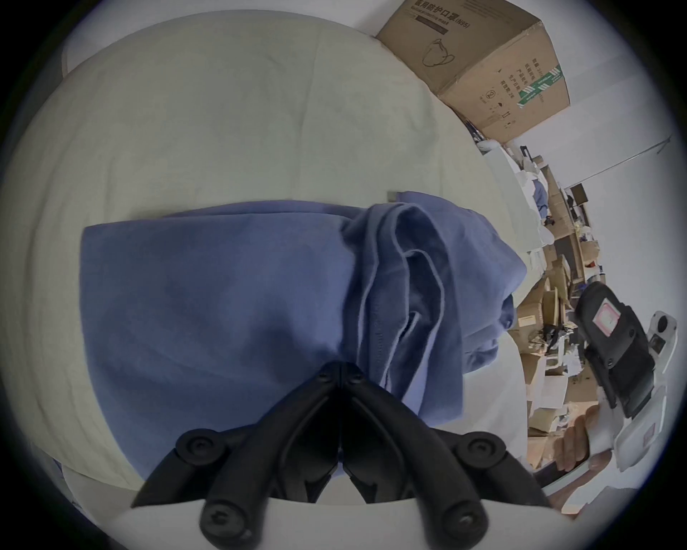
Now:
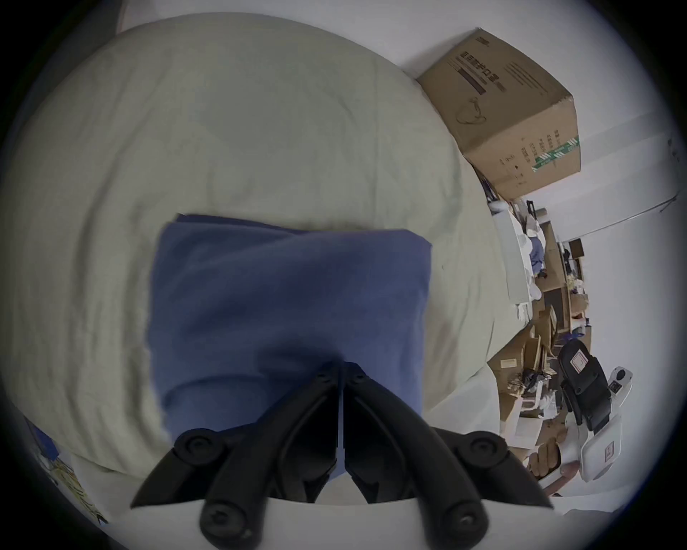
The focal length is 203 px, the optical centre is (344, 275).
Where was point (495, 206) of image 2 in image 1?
[484, 145]
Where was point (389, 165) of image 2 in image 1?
[325, 98]
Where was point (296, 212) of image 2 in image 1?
[186, 165]
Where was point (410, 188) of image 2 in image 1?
[359, 118]
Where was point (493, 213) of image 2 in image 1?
[483, 152]
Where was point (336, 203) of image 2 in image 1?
[240, 143]
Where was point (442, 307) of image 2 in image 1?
hidden
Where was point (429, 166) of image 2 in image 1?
[387, 99]
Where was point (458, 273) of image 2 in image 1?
hidden
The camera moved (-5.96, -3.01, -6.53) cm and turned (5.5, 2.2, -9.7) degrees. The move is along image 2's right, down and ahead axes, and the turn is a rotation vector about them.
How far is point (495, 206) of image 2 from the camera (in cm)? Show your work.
Same point in image 1: (484, 145)
Lens distortion: too large to triangulate
Depth by eye ≈ 51.1 cm
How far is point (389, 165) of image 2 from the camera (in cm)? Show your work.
Same point in image 1: (325, 98)
Lens distortion: too large to triangulate
Depth by eye ≈ 26.0 cm
